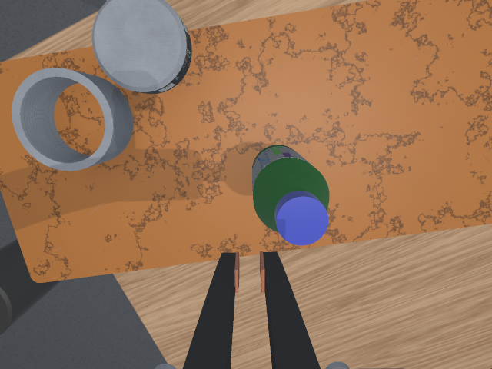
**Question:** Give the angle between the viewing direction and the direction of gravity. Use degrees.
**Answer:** 13 deg

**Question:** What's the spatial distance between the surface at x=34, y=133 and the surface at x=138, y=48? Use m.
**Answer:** 0.129 m

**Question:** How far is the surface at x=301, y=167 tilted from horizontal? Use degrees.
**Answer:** 65 deg

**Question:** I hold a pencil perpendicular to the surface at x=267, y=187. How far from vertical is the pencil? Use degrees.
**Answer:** 65 deg

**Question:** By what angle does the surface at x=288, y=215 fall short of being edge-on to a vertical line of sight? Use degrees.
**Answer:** 90 deg

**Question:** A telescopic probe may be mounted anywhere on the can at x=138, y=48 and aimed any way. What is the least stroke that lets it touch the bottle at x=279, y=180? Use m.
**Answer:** 0.107 m

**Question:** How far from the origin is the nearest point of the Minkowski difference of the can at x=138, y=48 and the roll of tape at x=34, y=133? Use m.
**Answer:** 0.009 m

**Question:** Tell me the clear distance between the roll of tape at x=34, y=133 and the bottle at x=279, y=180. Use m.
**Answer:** 0.132 m

